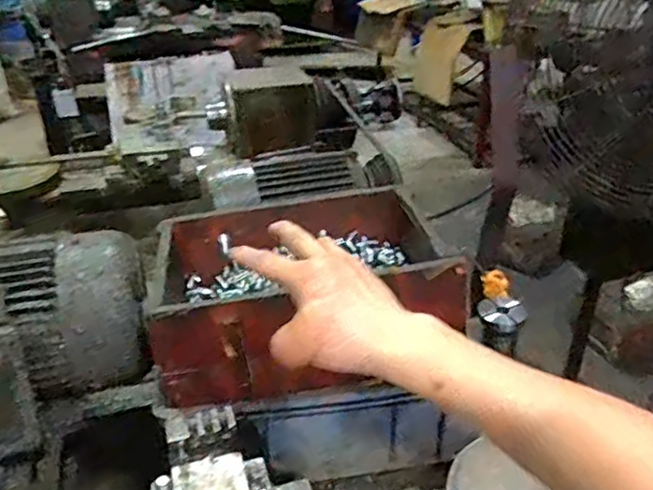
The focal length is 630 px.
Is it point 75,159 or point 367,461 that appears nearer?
point 367,461

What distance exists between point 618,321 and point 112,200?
1.678 metres

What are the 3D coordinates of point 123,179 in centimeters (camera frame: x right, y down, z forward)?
(-41.9, -13.6, 129.9)

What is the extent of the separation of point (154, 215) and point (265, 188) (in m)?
0.659

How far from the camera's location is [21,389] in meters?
0.654

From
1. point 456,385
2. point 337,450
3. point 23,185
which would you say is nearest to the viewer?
point 456,385

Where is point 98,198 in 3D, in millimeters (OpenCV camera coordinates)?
(-487, -99, 1350)

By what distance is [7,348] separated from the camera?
642mm

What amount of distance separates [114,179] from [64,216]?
14.7 centimetres

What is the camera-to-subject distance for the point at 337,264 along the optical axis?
0.434 meters

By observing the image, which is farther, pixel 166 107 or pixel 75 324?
pixel 166 107

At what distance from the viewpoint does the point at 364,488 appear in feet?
2.562

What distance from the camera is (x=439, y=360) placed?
0.382 meters

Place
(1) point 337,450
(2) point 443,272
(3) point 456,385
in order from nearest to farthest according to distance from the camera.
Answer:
(3) point 456,385 → (2) point 443,272 → (1) point 337,450

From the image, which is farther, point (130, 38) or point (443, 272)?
point (130, 38)

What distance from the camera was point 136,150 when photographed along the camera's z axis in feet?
4.226

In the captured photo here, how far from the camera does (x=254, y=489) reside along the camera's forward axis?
61.5 cm

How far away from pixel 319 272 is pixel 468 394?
12.7 cm

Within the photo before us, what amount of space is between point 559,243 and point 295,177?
1892 mm

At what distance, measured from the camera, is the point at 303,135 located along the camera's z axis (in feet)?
4.582

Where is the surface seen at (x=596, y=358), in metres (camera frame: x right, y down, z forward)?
(0.969, 0.408, 2.265)

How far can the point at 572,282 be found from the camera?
8.906ft

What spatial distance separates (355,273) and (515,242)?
7.831ft
